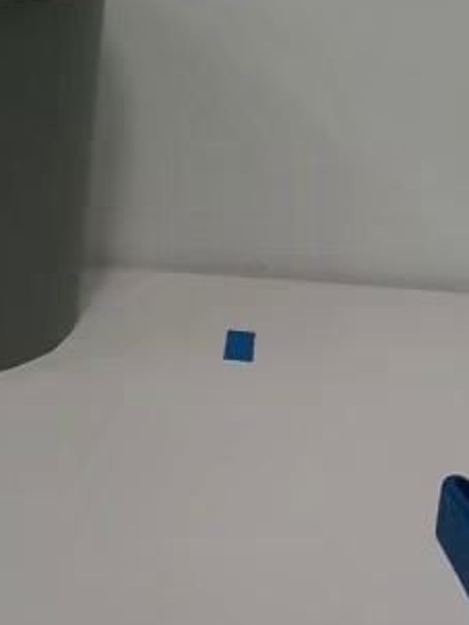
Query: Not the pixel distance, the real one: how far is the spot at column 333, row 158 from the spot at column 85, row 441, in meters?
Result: Just about 0.283 meters.
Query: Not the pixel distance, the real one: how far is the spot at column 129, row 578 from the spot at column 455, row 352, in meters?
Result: Just about 0.291 meters.
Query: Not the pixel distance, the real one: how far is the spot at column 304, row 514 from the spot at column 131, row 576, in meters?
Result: Just about 0.094 meters.
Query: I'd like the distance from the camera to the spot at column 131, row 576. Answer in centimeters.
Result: 36.2 centimeters from the camera.
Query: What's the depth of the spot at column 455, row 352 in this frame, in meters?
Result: About 0.560 meters.
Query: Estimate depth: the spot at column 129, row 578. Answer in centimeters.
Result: 36.2 centimeters.
